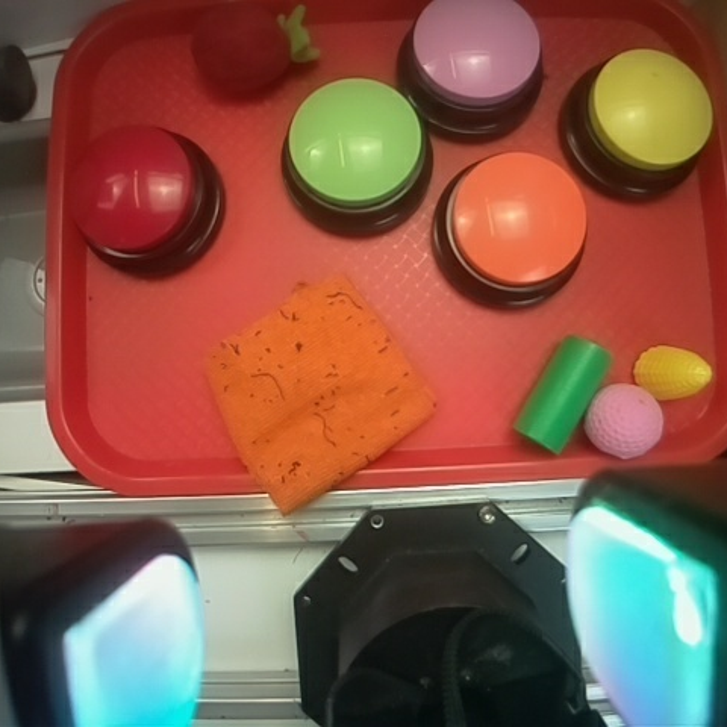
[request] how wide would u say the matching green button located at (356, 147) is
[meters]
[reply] about 0.075 m
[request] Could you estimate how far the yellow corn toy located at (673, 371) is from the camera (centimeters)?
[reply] about 26.6 cm
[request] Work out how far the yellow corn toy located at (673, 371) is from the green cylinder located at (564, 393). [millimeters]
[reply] about 61 mm
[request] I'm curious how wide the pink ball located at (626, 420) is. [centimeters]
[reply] about 4.0 cm
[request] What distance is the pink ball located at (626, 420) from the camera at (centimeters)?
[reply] about 26.0 cm
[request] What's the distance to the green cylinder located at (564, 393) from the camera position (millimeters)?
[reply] about 267 mm
